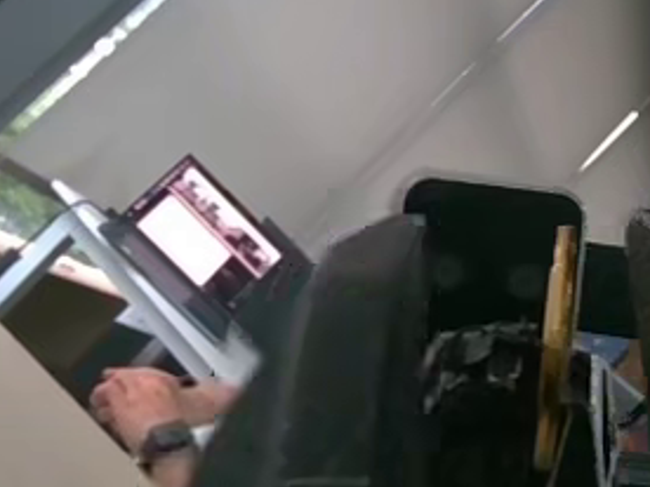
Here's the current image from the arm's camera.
the gold coin @ x=554, y=339 vs pixel x=613, y=464 farther	pixel x=613, y=464
pixel x=644, y=342 vs pixel x=514, y=445 farther	pixel x=514, y=445
pixel x=406, y=321 depth estimate	78 millimetres
camera range to pixel x=203, y=476	67 millimetres
pixel x=203, y=476 ↔ the gold coin @ x=554, y=339 distance	58 millimetres
pixel x=613, y=464 / pixel x=514, y=445 distance	24 millimetres
3D dist pixel x=406, y=321 to pixel x=644, y=342	30 millimetres
